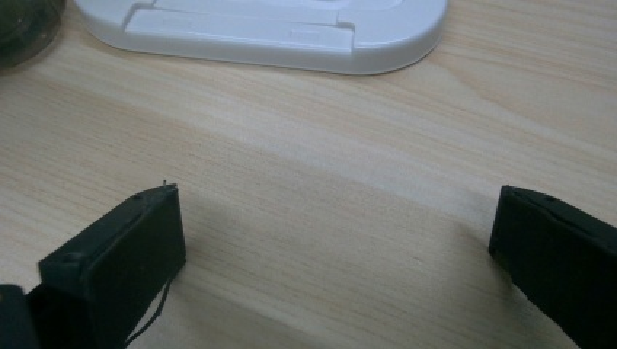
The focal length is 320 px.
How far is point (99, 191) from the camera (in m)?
0.107
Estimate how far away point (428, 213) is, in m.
0.103
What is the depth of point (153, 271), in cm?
6.7
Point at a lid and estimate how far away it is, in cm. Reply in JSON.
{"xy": [277, 37], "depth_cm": 12.6}
